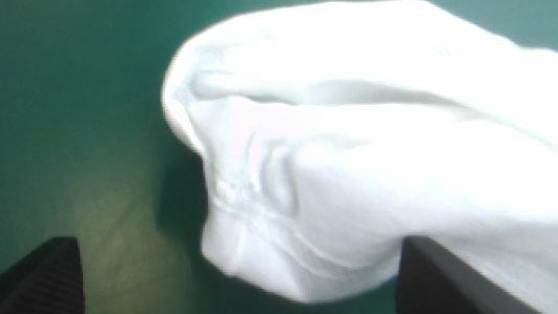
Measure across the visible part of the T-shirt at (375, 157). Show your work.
Real size ≈ 7.7 cm
Edges: (361, 292), (392, 0)
Apparent size = √((392 − 361)² + (292 − 0)²) = 294 px
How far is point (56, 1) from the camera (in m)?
0.158
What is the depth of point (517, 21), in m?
0.143
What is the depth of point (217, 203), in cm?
12.6
